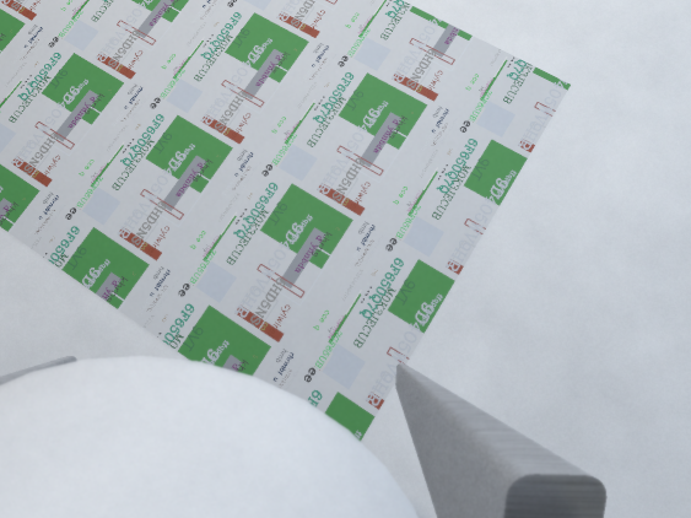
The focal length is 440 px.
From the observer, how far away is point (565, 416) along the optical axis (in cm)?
19.8

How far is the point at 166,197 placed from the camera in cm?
20.9

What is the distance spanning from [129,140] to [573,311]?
22.5 cm

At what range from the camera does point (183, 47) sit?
22.5 centimetres

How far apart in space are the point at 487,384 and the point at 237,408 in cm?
17.1

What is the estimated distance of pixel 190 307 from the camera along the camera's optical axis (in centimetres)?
20.0

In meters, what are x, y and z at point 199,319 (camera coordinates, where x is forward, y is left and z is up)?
(0.199, 0.067, -0.028)

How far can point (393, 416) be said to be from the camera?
19.5cm

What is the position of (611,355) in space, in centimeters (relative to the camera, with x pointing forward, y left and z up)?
(20.4, -11.3, -4.1)

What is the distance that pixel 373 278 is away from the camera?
20.6 centimetres

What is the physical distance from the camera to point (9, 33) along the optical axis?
223mm

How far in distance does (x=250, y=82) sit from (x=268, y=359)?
5.43 inches

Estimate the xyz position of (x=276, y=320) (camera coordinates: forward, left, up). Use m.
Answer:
(0.200, 0.032, -0.028)

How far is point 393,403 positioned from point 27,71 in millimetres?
249

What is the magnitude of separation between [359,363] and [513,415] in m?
0.068

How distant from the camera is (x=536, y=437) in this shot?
19.6cm

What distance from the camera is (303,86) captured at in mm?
223
